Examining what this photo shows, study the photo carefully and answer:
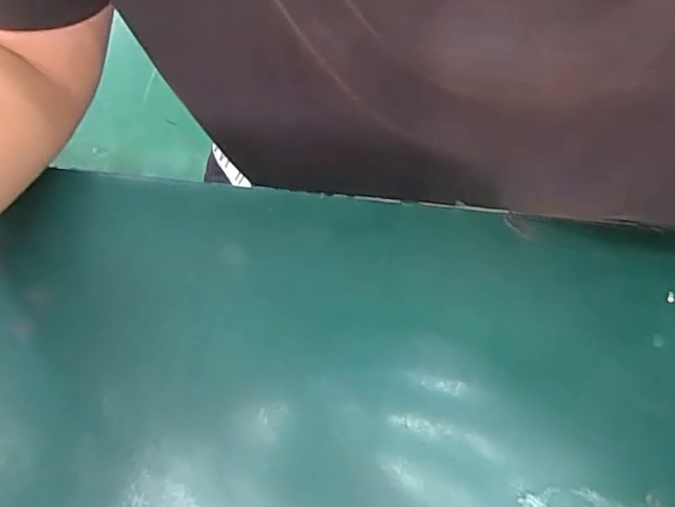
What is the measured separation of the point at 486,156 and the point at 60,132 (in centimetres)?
24.0

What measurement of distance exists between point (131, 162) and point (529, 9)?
104.9 cm

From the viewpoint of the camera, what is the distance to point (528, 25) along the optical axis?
218 mm

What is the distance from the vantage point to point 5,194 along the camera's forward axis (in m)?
0.28

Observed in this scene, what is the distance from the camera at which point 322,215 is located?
32.0 cm

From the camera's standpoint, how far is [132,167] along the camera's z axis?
1142 mm

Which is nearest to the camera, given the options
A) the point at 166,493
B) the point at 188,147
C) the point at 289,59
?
the point at 166,493

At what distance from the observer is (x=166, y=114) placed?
1.20 meters

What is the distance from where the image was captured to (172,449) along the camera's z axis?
271 mm

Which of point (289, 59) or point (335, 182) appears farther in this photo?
point (335, 182)

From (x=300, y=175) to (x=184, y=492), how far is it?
0.22 m

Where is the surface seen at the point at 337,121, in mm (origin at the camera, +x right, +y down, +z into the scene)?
(0, -78, 340)

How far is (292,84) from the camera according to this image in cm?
31.9

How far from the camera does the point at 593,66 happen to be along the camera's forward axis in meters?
0.22

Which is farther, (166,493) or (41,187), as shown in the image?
(41,187)

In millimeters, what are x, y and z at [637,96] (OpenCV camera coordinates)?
(115, -60, 224)

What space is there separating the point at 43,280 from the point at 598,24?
0.939 feet

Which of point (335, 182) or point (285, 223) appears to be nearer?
point (285, 223)

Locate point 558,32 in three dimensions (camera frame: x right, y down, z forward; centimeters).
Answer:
(8.1, -8.1, 21.5)

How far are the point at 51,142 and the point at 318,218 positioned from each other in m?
0.16

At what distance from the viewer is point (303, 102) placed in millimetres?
331

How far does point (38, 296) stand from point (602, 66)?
0.29 metres

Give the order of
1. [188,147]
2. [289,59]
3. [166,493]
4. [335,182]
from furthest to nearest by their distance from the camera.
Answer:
[188,147], [335,182], [289,59], [166,493]
